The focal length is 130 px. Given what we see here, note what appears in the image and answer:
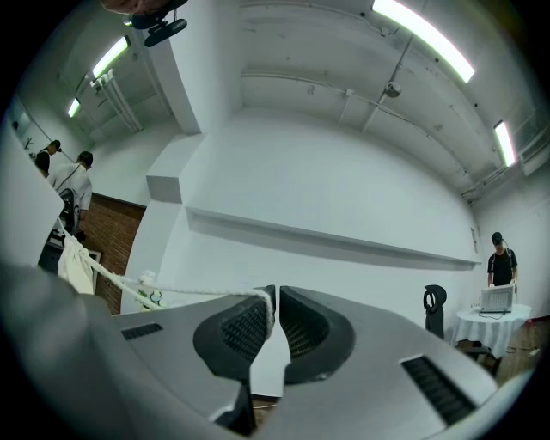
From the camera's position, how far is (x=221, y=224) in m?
1.045

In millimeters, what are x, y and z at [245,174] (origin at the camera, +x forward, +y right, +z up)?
(1046, -275, 388)

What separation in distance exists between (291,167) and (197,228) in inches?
38.68

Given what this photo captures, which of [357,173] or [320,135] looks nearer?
[357,173]

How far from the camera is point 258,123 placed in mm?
1328

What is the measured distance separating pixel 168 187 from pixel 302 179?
42.75 inches

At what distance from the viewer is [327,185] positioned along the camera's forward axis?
3.451 ft

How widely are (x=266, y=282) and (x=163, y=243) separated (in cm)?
81.4

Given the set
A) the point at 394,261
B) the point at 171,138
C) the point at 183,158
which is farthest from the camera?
the point at 171,138

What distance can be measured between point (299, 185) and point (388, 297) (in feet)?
4.322

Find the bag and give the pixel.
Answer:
[76, 264]

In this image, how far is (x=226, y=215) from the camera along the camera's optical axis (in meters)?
0.940

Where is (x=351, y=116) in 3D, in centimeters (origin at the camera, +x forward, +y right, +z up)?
(134.2, 98.8, 140.2)

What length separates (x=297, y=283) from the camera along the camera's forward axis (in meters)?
0.918

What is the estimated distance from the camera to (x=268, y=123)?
4.379 ft

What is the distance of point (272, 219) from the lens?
0.919 metres

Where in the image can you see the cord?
[190,291]

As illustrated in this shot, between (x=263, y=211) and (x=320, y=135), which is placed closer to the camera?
(x=263, y=211)

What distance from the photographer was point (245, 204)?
3.106ft
